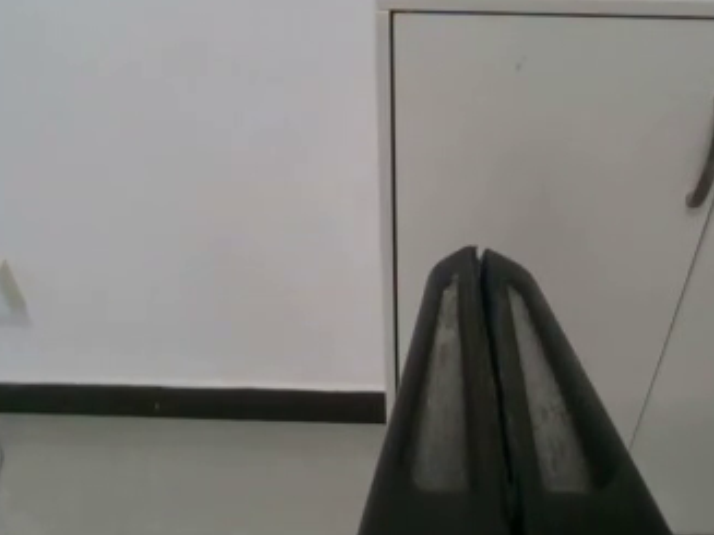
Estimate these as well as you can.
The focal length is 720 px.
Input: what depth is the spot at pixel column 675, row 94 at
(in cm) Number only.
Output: 52.0
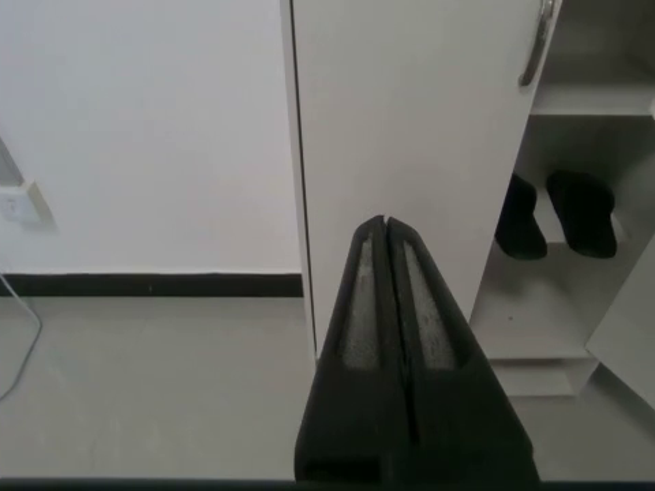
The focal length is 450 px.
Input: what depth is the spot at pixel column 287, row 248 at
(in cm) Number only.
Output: 104.5
